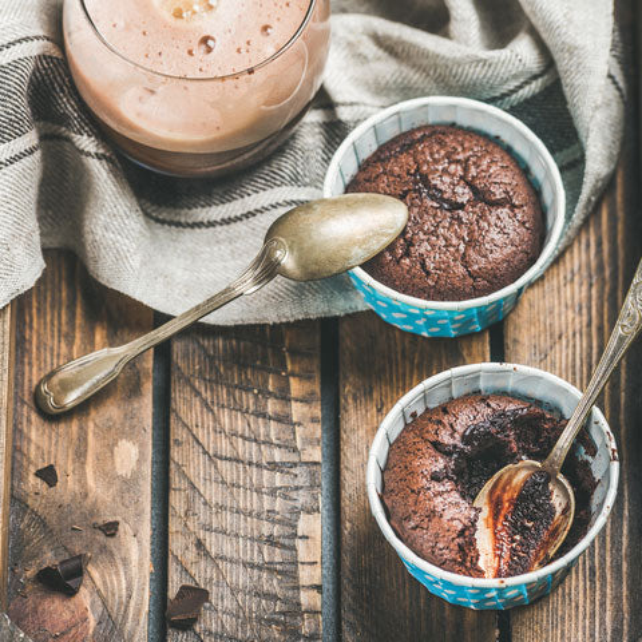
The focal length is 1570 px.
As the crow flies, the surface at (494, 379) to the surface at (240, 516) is 9 cm.
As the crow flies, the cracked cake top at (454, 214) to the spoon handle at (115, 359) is 11 cm.
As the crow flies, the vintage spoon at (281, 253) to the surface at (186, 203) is 5 cm.
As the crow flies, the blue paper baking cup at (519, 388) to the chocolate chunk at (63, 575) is 15 cm.
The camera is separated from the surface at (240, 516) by 49 cm.
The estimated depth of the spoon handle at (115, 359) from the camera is 49 cm.
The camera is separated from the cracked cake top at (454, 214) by 48 cm.
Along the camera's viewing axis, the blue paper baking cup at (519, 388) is 47 cm out.
